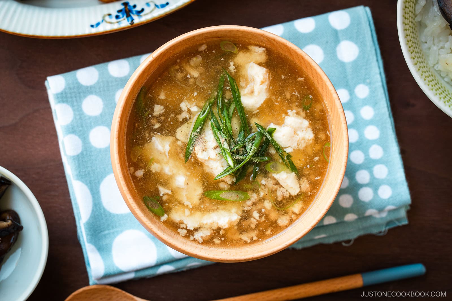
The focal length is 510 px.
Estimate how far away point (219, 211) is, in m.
0.287
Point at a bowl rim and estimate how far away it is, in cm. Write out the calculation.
Pixel: (231, 252)
Edges: (115, 108), (331, 204)
Apparent span = √((331 - 115)² + (204 - 108)²) = 236 px
Physical span ≈ 12.4 cm
Depth = focal length · physical span / apparent span = 510 · 12.4 / 236 = 26.8 cm
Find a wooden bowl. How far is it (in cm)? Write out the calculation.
Pixel: (168, 59)
Edges: (126, 85), (331, 204)
Apparent span = √((331 - 126)² + (204 - 85)²) = 237 px
Physical span ≈ 12.7 cm
Depth = focal length · physical span / apparent span = 510 · 12.7 / 237 = 27.3 cm
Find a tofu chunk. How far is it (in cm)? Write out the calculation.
Pixel: (205, 218)
Edges: (170, 216), (239, 219)
Apparent span = √((239 - 170)² + (219 - 216)²) = 69 px
Physical span ≈ 3.9 cm
Depth = focal length · physical span / apparent span = 510 · 3.9 / 69 = 28.8 cm
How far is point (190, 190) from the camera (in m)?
0.287
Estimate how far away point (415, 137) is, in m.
0.351
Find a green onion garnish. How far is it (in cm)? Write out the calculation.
Pixel: (197, 128)
Edges: (185, 162), (210, 99)
Apparent span = √((210 - 185)² + (162 - 99)²) = 68 px
Physical span ≈ 3.8 cm
Depth = focal length · physical span / apparent span = 510 · 3.8 / 68 = 28.5 cm
